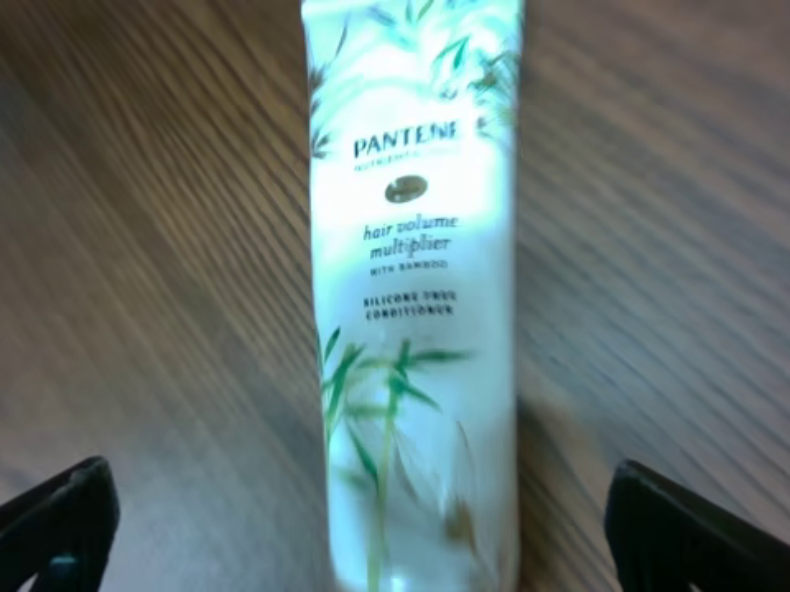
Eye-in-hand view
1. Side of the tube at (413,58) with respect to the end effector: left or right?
right
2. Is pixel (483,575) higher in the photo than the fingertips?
no
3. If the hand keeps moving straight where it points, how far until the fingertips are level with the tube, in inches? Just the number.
4.0
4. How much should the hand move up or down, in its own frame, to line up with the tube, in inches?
up by 2.7
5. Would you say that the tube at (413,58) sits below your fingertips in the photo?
no
